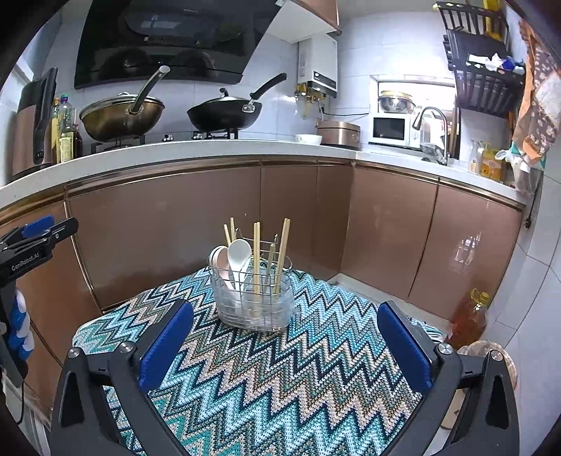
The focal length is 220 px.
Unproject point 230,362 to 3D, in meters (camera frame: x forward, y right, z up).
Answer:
(0.305, -0.089, -0.202)

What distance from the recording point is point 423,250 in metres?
0.885

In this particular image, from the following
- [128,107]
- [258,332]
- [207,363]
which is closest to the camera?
[207,363]

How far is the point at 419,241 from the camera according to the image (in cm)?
89.1

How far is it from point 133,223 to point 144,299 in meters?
0.181

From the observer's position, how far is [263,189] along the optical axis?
0.688 m

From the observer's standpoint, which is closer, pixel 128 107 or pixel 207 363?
pixel 207 363

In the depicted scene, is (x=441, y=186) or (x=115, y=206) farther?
(x=441, y=186)

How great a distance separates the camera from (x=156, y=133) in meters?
0.826

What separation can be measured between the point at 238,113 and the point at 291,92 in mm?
844

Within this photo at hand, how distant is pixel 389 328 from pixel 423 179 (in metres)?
0.963

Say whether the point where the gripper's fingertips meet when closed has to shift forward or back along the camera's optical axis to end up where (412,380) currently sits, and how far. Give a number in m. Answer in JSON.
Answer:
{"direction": "back", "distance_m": 0.063}

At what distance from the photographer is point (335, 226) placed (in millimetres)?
1087

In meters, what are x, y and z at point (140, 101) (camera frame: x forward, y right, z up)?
(0.409, -0.407, 0.386)

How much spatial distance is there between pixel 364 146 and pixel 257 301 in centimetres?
155.7

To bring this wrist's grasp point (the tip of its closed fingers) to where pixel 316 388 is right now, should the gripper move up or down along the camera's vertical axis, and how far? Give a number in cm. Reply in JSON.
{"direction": "down", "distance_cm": 18.6}

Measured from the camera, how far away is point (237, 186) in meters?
0.611

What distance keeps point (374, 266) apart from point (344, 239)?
23.6 centimetres

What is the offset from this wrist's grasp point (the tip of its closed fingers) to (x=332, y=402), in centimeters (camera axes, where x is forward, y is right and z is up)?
(10.9, 6.7, -19.8)

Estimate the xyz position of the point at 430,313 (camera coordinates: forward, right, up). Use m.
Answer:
(0.902, 0.765, -0.393)

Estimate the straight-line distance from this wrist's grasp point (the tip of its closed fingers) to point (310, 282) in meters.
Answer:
0.412

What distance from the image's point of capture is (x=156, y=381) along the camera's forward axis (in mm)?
64

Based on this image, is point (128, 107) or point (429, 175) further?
point (429, 175)

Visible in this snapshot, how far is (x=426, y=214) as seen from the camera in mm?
838

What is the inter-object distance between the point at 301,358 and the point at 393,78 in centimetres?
182.1

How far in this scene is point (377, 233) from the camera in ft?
3.464

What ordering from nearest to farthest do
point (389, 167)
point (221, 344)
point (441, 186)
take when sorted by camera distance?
point (221, 344) < point (441, 186) < point (389, 167)
